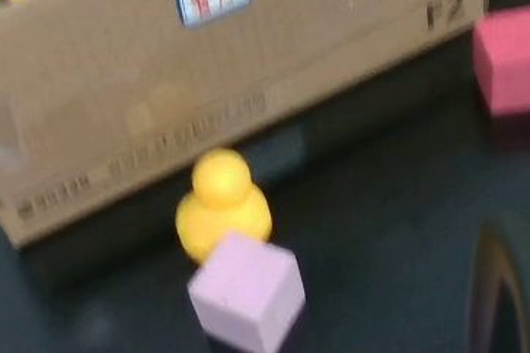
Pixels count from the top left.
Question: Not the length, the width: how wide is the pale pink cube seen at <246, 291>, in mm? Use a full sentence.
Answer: To grasp the pale pink cube seen at <246, 291>, the gripper must open about 52 mm.

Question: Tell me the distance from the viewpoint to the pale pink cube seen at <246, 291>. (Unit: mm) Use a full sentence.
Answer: Measured from the camera, the pale pink cube seen at <246, 291> is 390 mm away.

